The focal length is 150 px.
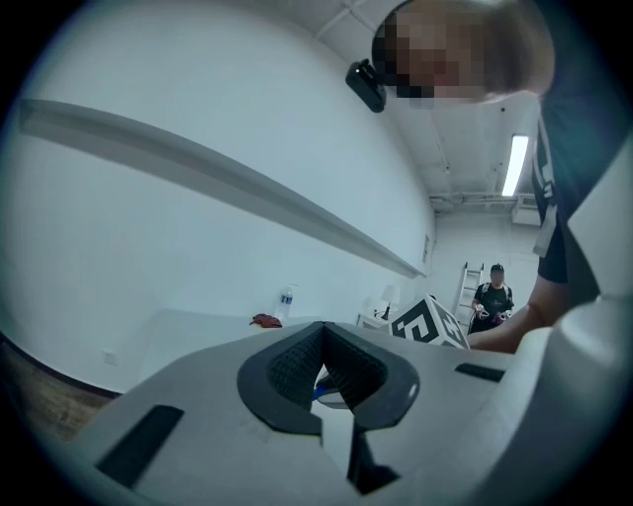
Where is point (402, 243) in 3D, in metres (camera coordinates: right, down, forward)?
(0.960, -0.086, 1.571)

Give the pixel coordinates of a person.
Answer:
(493, 302)

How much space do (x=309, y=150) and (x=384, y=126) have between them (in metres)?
1.170

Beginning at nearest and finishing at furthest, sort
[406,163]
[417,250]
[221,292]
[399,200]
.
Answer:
[221,292]
[399,200]
[406,163]
[417,250]

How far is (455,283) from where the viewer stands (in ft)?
7.682

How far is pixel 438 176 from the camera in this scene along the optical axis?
189.5cm

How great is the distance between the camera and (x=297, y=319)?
2.992 feet

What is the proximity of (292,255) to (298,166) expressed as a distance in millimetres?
493

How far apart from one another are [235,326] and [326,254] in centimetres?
71.5

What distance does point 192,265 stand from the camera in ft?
1.822

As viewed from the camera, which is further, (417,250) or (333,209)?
(417,250)

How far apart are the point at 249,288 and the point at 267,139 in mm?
733

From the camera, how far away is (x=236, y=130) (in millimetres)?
470

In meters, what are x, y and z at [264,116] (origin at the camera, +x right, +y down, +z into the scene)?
(-0.246, -0.626, 0.527)

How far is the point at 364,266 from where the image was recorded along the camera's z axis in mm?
1364

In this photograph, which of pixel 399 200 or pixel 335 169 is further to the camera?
pixel 399 200

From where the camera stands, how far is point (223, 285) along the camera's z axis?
0.653 metres

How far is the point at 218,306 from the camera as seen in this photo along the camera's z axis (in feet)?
2.106
